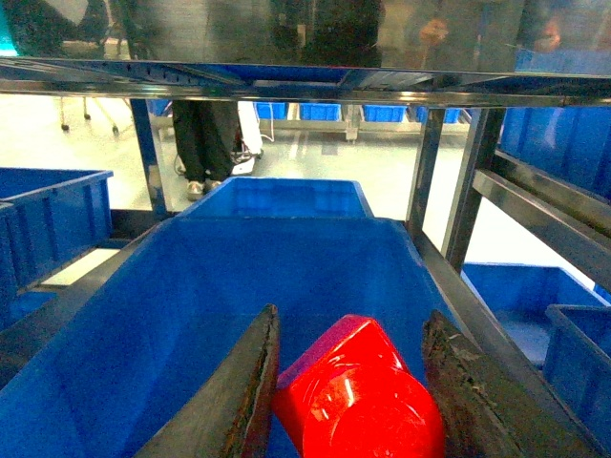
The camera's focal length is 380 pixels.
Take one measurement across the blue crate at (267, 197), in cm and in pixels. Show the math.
Real span ≈ 34.1 cm
Endpoints: (205, 197), (364, 197)
Span in the image = 364 - 205 = 159 px
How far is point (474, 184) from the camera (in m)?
0.879
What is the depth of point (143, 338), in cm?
42.9
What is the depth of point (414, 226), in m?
0.894
